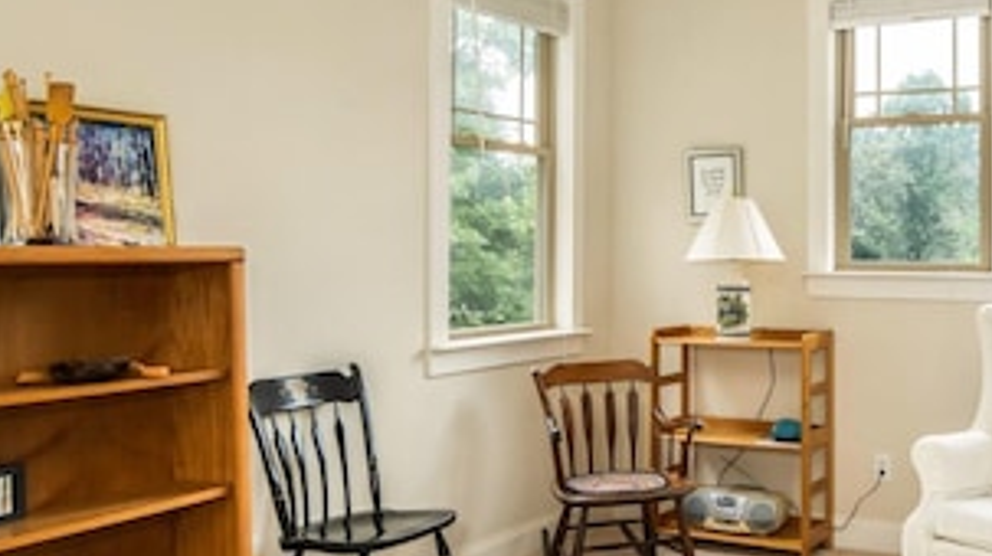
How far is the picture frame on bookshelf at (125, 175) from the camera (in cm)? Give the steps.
Edges: (124, 110), (124, 244)
True size ≈ 32.6 cm
Size in the image = 244 - 110 = 134 px
Focal length ≈ 1150 px
Distance = focal length * true size / size in the image = 1150 * 32.6 / 134 = 279.8 cm
